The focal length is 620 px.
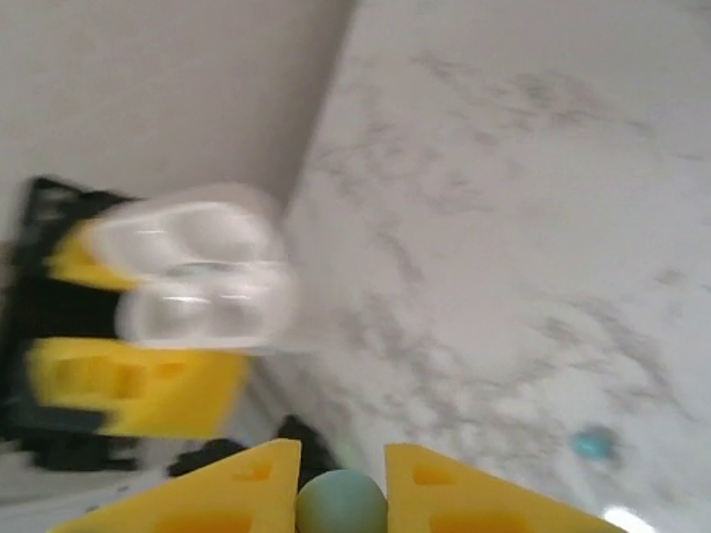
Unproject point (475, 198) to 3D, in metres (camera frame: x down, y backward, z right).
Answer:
(-0.055, -0.500, 0.097)

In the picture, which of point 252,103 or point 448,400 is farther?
point 252,103

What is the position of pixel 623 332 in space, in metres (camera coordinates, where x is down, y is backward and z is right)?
(0.040, -0.382, 0.163)

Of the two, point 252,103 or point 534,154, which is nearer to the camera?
point 534,154

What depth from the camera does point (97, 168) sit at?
2.213 feet

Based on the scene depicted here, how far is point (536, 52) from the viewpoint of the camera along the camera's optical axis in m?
0.469

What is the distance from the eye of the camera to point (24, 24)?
0.587 metres

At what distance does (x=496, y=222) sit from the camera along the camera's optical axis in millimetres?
477

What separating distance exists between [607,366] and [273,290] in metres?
0.300

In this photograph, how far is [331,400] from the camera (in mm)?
621

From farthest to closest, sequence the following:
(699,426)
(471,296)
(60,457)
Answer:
(471,296)
(699,426)
(60,457)

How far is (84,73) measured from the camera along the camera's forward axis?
24.87 inches

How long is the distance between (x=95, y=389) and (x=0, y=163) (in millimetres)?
549

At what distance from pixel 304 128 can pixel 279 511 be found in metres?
0.754

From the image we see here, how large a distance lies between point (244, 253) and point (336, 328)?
486 millimetres

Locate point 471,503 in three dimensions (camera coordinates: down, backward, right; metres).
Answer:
(0.027, -0.072, 0.013)

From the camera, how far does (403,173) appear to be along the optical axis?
22.88 inches

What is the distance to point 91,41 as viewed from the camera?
624mm

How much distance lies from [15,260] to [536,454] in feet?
1.128

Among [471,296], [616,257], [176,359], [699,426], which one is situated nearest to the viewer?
[176,359]

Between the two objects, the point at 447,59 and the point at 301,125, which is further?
the point at 301,125

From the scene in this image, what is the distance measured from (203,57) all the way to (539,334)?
19.26 inches

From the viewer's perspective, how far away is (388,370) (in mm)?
557
